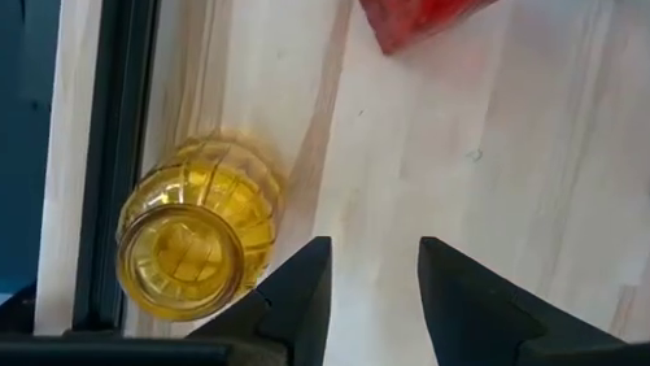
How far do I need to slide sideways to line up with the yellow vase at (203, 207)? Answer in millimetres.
Left by 52 millimetres.
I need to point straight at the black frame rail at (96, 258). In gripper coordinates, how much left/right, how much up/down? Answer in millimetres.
Left by 138 millimetres, then down by 56 millimetres.
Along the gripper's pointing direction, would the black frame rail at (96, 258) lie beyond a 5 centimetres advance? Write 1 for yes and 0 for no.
1
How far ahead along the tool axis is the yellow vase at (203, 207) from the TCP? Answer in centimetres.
1.8 centimetres.
